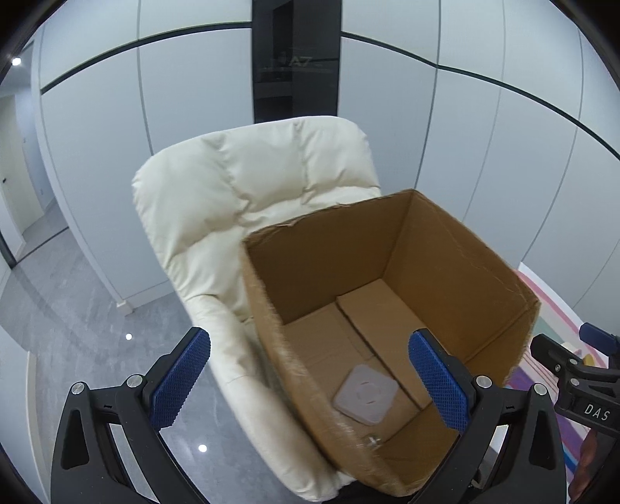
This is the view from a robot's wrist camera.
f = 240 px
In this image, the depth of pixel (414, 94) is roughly 99.0 cm.
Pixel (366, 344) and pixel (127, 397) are 39.2 cm apart.
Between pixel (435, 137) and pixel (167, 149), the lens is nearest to pixel (167, 149).
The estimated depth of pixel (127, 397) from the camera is 5.0 cm.
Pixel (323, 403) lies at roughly 13.5 cm from the camera.
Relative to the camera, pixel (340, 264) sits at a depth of 37.9 cm.
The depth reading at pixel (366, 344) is 39.3 cm.
